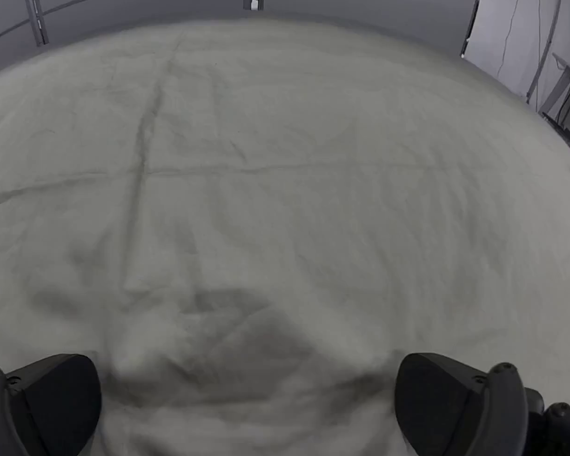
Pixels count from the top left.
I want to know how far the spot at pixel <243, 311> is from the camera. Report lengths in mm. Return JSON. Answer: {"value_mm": 209}
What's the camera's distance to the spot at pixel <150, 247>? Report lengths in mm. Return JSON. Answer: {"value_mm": 219}
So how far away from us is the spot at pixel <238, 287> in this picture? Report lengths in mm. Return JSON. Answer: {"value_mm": 217}
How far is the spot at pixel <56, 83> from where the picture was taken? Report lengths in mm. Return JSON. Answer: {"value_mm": 283}
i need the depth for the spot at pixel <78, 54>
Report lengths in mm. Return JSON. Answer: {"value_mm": 331}
